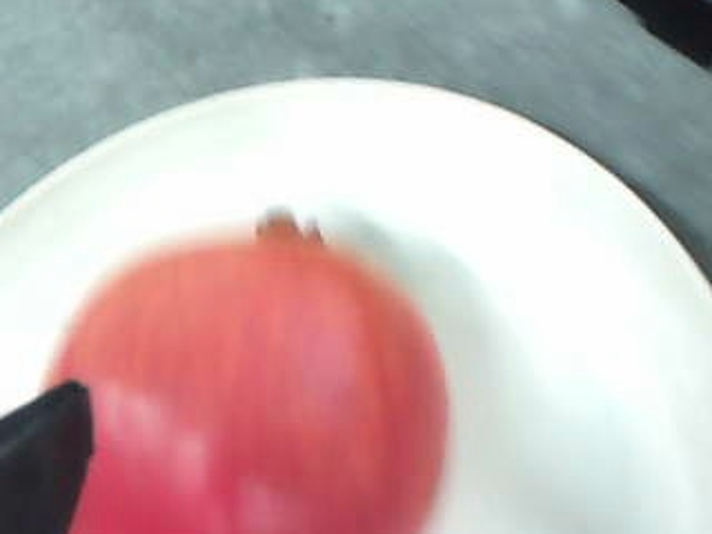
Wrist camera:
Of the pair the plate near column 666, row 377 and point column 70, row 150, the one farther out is point column 70, row 150.
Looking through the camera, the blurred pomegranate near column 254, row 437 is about 6.7 inches away.
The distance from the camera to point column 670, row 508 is 8.2 inches.
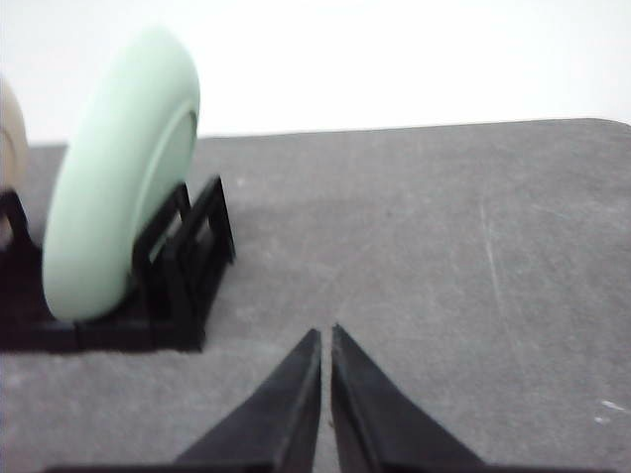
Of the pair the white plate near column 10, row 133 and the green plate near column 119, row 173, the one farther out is the white plate.
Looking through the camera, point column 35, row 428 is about 10.3 inches away.
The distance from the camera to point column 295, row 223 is 17.9 inches.
